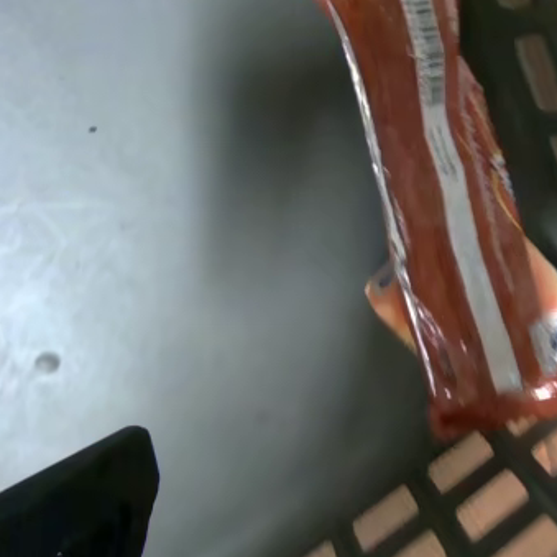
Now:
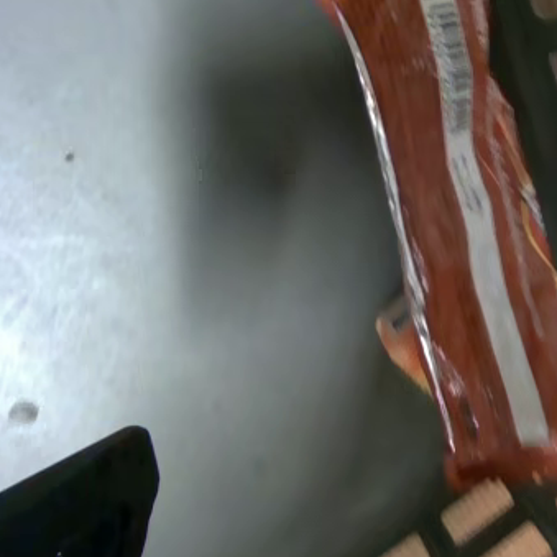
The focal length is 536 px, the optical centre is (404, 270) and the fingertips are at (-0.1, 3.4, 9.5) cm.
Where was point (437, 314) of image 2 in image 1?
[417, 269]
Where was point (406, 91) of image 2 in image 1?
[387, 67]
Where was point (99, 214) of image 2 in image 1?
[118, 182]
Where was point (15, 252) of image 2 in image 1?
[44, 214]
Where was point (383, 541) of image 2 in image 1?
[373, 493]
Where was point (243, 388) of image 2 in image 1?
[244, 345]
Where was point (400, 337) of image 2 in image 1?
[386, 296]
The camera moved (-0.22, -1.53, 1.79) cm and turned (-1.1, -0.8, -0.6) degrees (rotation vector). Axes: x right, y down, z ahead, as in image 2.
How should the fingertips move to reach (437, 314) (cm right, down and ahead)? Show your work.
Match in image 1: (417, 269)
Lens distortion: small
Corrected for the turn = (417, 269) rotated by (1.1, 0.8, 0.6) degrees = (425, 259)
Parallax in y = 259 - 314 = -55 px
Pixels from centre = 259 - 270 = -11 px
Depth = (focal length × move down - pixels from centre × move ahead) / parallax = (536 × (-1.53) - (-11) × 1.79) / (-55) = (-820.08 - (-19.69)) / (-55) = -800.39 / (-55) = 14.6 cm
Right of the camera = (x - centre x) × depth / focal length = (437 - 404) × 14.6 / 536 = 0.9 cm
Down from the camera = (y - centre y) × depth / focal length = (314 - 270) × 14.6 / 536 = 1.2 cm
Offset = (right, down, depth) - fingertips = (0.9, 1.2, 14.6) - (-0.1, 3.4, 9.5) = (1.0, -2.2, 5.1) cm
If I closed now, would that point be between the fingertips? no
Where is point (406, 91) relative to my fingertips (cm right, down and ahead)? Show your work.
Match in image 1: (387, 67)
Lens distortion: small
Corrected for the turn = (387, 67) rotated by (1.1, 0.8, 0.6) degrees = (397, 55)
Parallax in y = 55 - 91 = -36 px
Pixels from centre = 55 - 270 = -215 px
Depth = (focal length × move down - pixels from centre × move ahead) / parallax = (536 × (-1.53) - (-215) × 1.79) / (-36) = (-820.08 - (-384.85)) / (-36) = -435.23 / (-36) = 12.1 cm
Right of the camera = (x - centre x) × depth / focal length = (406 - 404) × 12.1 / 536 = 0.0 cm
Down from the camera = (y - centre y) × depth / focal length = (91 - 270) × 12.1 / 536 = -4.0 cm
Offset = (right, down, depth) - fingertips = (0.0, -4.0, 12.1) - (-0.1, 3.4, 9.5) = (0.1, -7.4, 2.6) cm
If I closed now, would that point be between the fingertips? no
